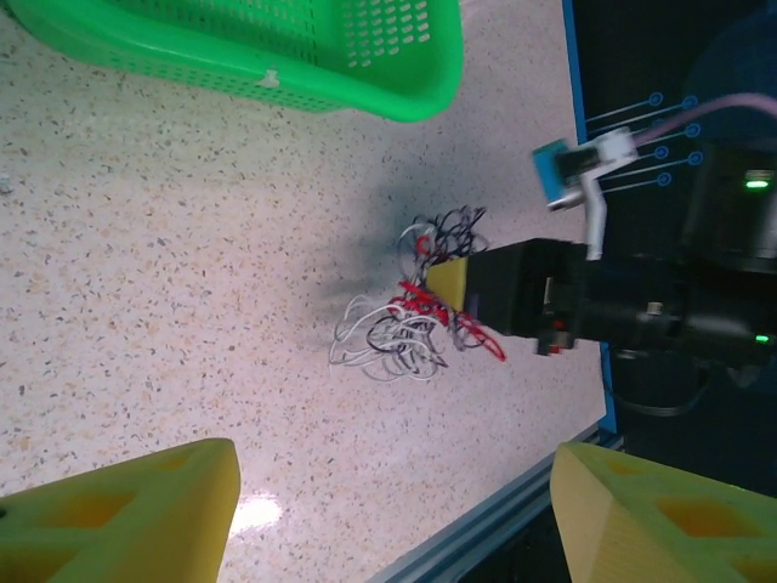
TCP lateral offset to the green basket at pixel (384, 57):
left by 0.010 m
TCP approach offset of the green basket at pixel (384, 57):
0.299 m
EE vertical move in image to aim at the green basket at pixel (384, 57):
up
